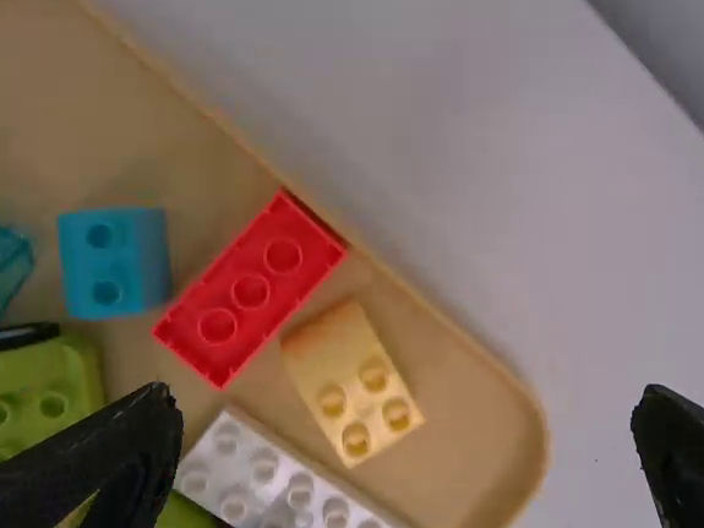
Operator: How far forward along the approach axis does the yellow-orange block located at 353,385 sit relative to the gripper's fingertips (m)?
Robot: 0.061 m
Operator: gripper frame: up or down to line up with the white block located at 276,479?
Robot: Down
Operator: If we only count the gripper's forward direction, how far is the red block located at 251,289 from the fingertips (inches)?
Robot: 2.9 in
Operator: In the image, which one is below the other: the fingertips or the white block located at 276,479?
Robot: The white block located at 276,479
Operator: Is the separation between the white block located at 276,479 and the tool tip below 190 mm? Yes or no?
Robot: Yes
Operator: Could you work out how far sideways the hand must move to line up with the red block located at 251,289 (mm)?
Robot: Left by 54 mm
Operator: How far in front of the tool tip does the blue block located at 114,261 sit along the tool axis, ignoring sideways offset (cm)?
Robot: 5.7 cm
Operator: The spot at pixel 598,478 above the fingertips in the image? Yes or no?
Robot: No
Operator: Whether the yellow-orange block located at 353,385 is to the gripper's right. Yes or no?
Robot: No
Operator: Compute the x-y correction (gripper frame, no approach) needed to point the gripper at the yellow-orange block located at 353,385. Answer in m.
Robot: Left by 0.018 m, down by 0.050 m
